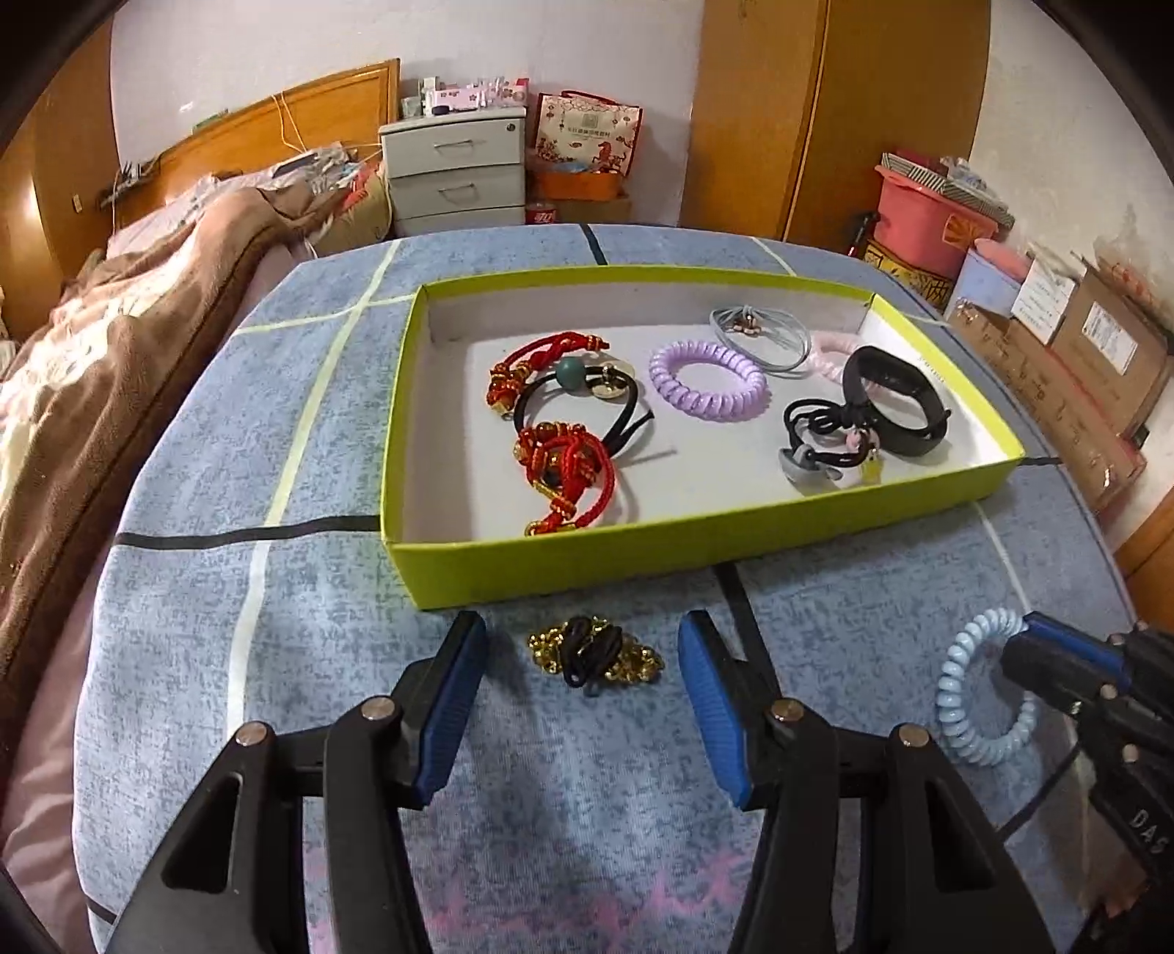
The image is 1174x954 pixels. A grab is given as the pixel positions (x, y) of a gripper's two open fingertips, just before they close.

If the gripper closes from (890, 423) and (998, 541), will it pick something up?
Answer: No

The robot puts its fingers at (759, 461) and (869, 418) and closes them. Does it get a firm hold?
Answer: Yes

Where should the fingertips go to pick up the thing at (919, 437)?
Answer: [[830, 361], [910, 472]]

